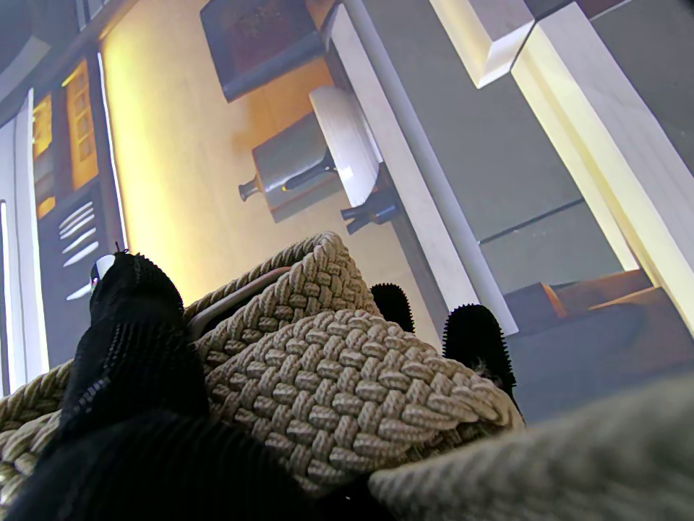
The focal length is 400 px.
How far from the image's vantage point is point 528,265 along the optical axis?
0.344 meters

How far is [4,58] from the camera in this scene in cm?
77.7

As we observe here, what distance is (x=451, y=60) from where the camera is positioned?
39.8 cm

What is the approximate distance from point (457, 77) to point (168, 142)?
370 mm

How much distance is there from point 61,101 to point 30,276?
0.308m

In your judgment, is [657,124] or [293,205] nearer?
[657,124]

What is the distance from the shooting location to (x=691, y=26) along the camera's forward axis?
340 millimetres

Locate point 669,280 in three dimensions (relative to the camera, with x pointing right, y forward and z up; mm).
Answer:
(236, 312, -15)

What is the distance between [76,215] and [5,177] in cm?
26.0

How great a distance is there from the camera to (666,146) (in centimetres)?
32.9

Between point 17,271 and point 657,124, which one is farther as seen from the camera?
point 17,271

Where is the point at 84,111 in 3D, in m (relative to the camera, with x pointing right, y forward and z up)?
(-0.431, 0.616, 0.244)

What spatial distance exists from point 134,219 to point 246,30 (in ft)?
0.944

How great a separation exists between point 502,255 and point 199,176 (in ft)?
1.189

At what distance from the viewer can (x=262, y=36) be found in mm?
489

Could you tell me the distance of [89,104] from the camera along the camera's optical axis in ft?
2.016

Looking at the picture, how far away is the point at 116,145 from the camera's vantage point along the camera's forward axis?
56.7 centimetres

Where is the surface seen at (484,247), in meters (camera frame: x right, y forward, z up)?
(0.118, 0.358, 0.011)

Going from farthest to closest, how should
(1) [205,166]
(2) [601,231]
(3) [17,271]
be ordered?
(3) [17,271], (1) [205,166], (2) [601,231]

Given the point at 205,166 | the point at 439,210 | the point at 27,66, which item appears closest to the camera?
the point at 439,210

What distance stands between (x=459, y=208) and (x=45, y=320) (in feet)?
1.997

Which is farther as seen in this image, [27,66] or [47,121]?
[27,66]

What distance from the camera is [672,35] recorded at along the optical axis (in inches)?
13.49
